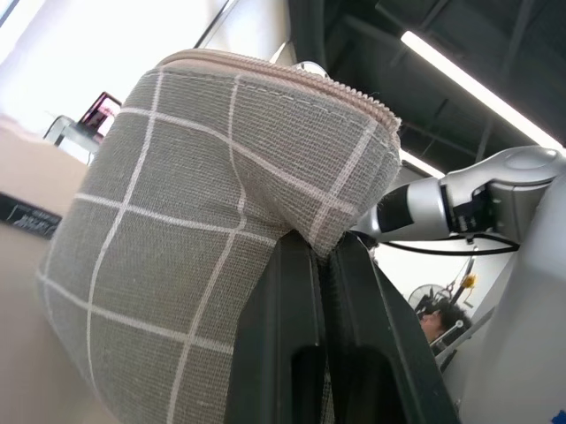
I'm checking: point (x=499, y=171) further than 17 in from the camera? no
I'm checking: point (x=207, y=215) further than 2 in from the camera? yes
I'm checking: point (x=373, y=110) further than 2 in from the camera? yes
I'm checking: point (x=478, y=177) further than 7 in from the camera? yes
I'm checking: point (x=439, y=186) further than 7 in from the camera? yes
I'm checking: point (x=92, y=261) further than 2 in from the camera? yes
